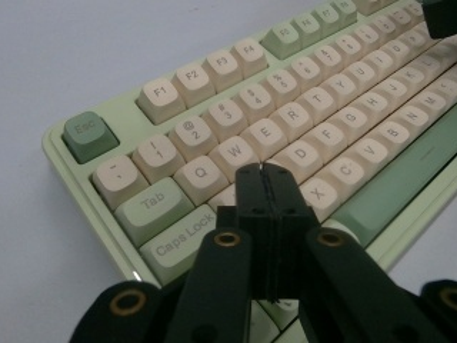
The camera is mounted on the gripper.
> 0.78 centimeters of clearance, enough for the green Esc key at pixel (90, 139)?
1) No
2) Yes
1
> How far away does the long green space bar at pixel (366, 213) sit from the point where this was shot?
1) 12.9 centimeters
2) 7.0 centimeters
1
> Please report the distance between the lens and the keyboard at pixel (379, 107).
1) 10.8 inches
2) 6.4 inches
2
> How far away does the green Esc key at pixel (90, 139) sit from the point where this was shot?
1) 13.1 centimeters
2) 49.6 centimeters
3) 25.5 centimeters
1
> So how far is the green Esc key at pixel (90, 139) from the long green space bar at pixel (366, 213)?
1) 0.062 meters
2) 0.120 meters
2
